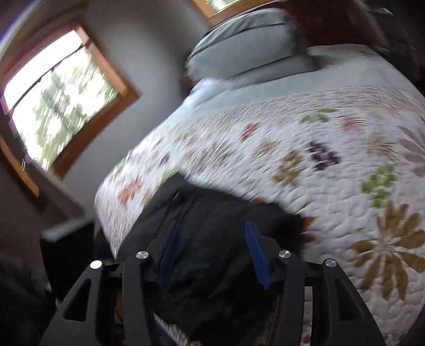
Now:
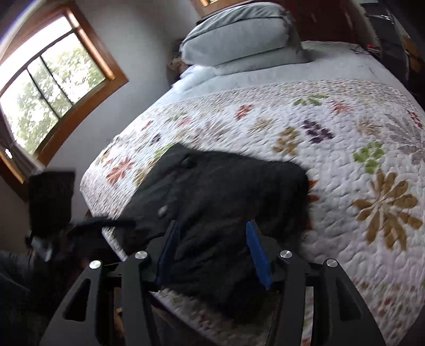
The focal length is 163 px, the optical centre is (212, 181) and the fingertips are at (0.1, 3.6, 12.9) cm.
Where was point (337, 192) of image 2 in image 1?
[337, 231]
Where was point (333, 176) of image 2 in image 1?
[335, 211]
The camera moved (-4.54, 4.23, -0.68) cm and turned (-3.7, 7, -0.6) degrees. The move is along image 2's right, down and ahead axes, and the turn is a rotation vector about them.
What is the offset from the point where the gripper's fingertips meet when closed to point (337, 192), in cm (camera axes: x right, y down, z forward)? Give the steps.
Same point in image 1: (337, 231)
Lens distortion: too large to triangulate
Depth ≈ 19.5 cm
Right of the camera ≈ 19.2 cm
Down from the camera ≈ 1.7 cm
Offset = (right, down, depth) − fingertips = (19.2, 1.7, 19.5) − (0.1, 3.6, 12.9) = (19.1, -1.9, 6.6) cm
Between the fingers? no
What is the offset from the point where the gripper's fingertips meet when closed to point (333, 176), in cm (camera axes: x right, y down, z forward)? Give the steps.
Same point in image 1: (335, 211)
Lens distortion: too large to triangulate
Depth ≈ 21.5 cm
Right of the camera ≈ 20.0 cm
Down from the camera ≈ -0.8 cm
Offset = (right, down, depth) − fingertips = (20.0, -0.8, 21.5) − (0.1, 3.6, 12.9) = (19.9, -4.4, 8.6) cm
Between the fingers? no
